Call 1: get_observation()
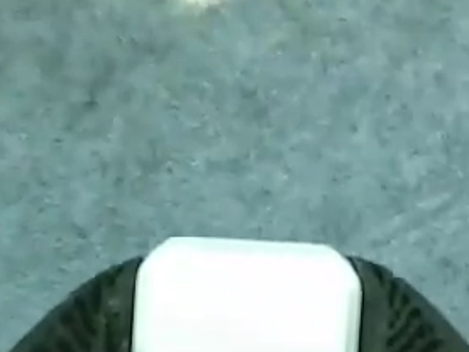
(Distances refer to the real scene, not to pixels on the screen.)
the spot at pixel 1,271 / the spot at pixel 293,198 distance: 81 millimeters
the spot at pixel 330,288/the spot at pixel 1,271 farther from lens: the spot at pixel 1,271
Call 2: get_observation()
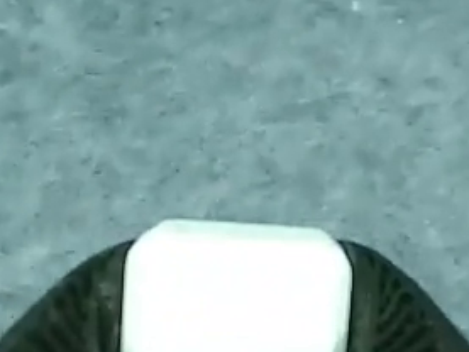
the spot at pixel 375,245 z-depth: 190 millimeters
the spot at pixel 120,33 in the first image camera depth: 208 millimeters
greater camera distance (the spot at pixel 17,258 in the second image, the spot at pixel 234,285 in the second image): the spot at pixel 17,258 in the second image
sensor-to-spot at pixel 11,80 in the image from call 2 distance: 185 millimeters
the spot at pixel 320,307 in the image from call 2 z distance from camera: 110 millimeters
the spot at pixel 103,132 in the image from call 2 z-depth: 187 millimeters
